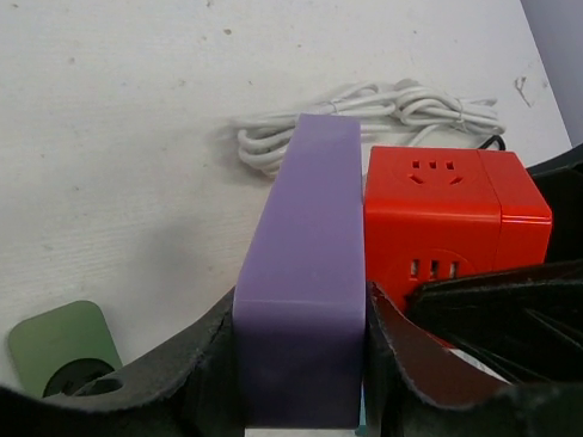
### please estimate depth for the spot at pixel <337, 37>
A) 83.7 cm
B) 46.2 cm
B

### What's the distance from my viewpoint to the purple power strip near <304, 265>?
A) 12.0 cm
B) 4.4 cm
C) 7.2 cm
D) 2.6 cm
A

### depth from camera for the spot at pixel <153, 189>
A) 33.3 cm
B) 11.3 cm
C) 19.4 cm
A

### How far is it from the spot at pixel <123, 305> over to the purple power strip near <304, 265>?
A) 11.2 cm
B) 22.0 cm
B

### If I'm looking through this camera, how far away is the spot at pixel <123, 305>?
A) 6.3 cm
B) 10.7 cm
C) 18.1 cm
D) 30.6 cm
D

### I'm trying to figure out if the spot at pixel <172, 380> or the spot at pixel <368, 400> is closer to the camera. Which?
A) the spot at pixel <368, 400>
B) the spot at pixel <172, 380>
B

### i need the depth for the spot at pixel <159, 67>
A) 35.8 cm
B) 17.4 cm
A

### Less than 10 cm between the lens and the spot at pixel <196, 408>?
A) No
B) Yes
B

